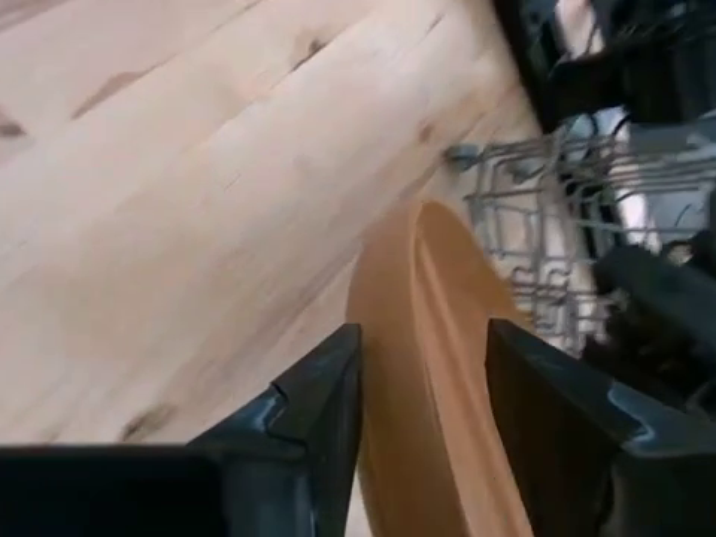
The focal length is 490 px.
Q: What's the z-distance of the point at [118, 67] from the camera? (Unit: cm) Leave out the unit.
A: 25
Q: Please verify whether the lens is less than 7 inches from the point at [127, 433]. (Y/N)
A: N
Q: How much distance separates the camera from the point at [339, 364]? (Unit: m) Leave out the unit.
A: 0.08
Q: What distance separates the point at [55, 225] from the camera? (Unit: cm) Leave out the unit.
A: 24
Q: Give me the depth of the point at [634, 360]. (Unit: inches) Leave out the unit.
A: 8
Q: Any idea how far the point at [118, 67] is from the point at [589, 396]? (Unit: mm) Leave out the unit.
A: 272
